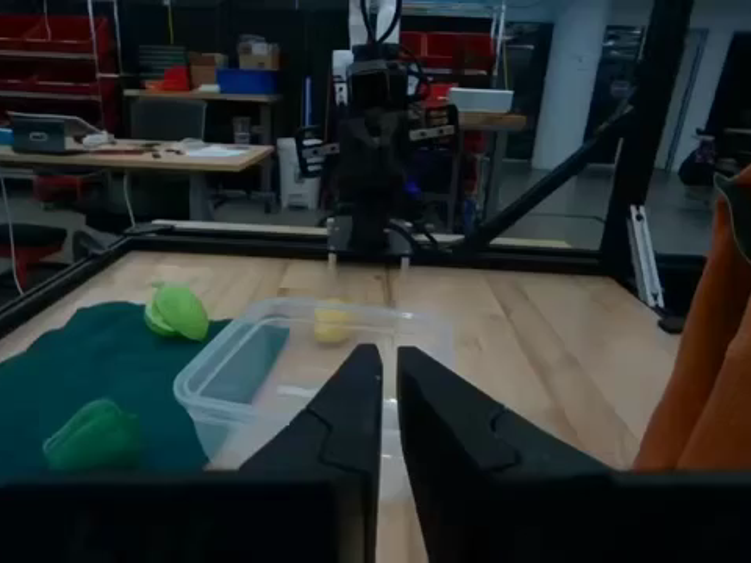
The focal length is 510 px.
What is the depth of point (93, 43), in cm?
423.4
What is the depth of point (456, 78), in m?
3.672
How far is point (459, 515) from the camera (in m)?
0.067
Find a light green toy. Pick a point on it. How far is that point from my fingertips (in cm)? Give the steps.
Where the fingertips would meet: pixel (389, 374), depth ≈ 11.0 cm
Light green toy: pixel (174, 311), depth ≈ 50.0 cm
Ahead = object depth - fingertip depth = 50.0 - 11.0 = 39.0 cm
Right of the fingertips ≈ -17.6 cm
Down from the fingertips ≈ 0.6 cm
Straight-line distance = √(ahead² + right² + down²) = √(39.0² + (-17.6)² + 0.6²) = 42.8 cm
